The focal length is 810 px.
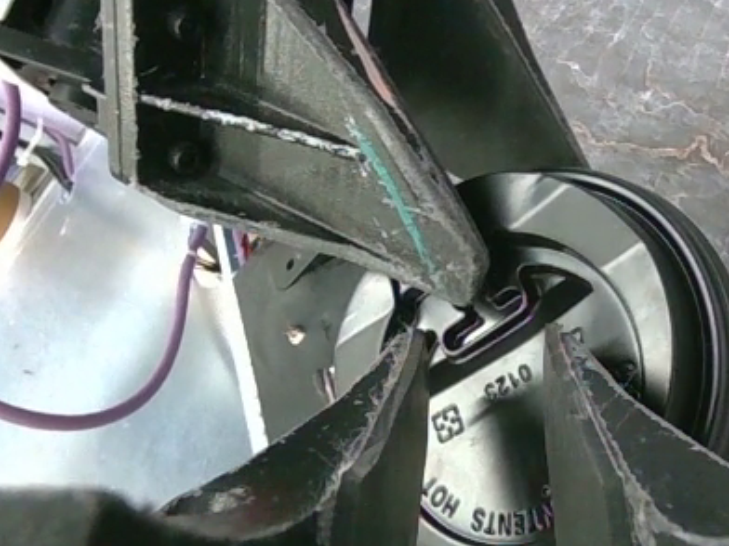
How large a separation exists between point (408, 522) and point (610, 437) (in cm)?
3.4

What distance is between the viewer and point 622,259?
0.147 m

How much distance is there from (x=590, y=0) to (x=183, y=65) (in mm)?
213

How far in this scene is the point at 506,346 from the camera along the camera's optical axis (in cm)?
16.0

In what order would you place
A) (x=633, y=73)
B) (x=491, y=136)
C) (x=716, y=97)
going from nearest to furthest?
(x=491, y=136)
(x=716, y=97)
(x=633, y=73)

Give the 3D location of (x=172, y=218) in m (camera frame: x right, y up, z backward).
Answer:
(-0.125, 0.037, -0.564)

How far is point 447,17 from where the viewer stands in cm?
20.0

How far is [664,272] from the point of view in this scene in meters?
0.141

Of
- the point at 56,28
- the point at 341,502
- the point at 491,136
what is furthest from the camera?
the point at 56,28

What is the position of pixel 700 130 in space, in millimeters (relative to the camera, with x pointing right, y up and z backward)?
(116, 49, -262)

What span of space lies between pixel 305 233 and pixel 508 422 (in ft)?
0.192

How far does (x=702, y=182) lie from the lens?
0.255m

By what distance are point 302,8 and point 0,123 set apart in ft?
2.208

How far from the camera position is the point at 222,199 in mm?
184

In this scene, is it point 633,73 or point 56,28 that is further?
point 56,28

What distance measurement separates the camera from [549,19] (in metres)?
0.343

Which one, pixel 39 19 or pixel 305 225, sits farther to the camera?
pixel 39 19

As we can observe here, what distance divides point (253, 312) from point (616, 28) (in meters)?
0.234

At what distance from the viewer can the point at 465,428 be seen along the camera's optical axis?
16.2cm

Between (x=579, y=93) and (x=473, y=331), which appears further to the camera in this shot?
(x=579, y=93)

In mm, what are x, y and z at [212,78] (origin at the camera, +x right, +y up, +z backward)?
(-32, 42, -179)

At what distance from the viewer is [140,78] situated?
171 mm
